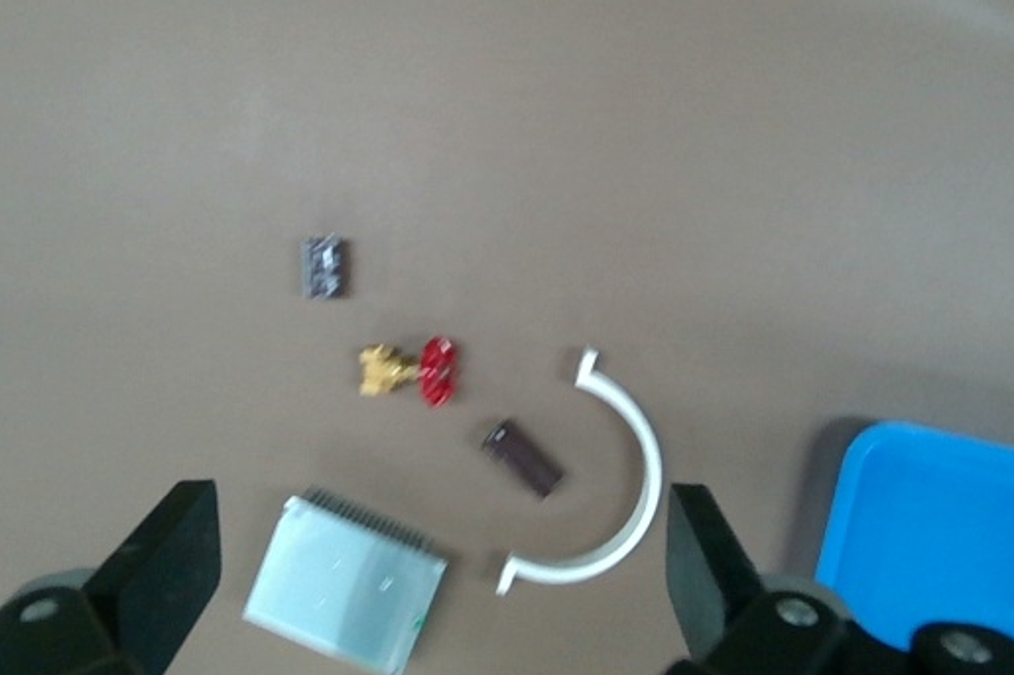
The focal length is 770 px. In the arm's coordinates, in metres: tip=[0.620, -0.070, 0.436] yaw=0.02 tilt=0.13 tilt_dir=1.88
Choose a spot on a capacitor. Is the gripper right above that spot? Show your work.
Capacitor: pixel (522, 457)
Spot straight below the gripper: (500, 334)
Gap right in the picture ~ 0.016 m
Gap up in the picture ~ -0.091 m
Picture right, in the arm's axes = (cos(yaw), sin(yaw)) = (cos(0.02), sin(0.02)) = (1.000, 0.020)
Picture up, in the arm's axes = (-sin(yaw), cos(yaw)) = (-0.020, 1.000)
Move = gap right * picture right + gap up * picture up = 0.016 * (1.000, 0.020) + (-0.091) * (-0.020, 1.000) = (0.018, -0.091) m
New position = tip + move = (0.620, -0.070) + (0.018, -0.091) = (0.638, -0.161) m
Length of the move = sqrt(0.018**2 + (-0.091)**2) = 0.093 m
Lined up (within 0.02 m)? 0.093 >= 0.02, so no
